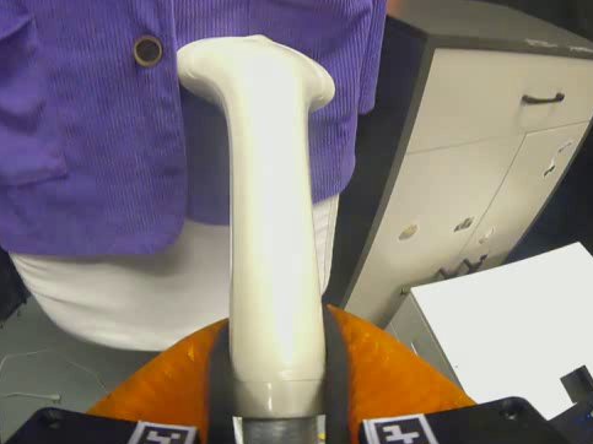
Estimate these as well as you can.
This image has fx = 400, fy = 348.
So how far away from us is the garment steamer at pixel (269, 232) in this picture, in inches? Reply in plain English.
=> Somewhere near 5.2 in.
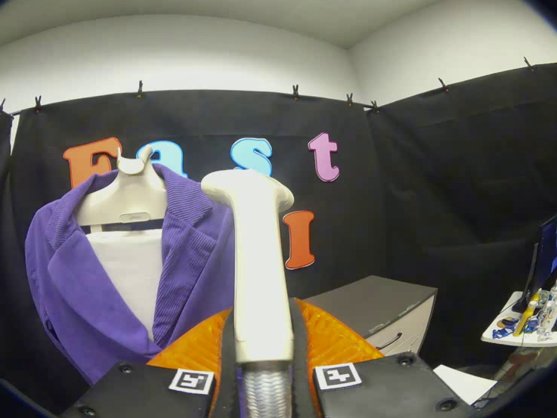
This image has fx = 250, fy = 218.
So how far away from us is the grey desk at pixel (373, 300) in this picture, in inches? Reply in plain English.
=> Somewhere near 28.5 in.
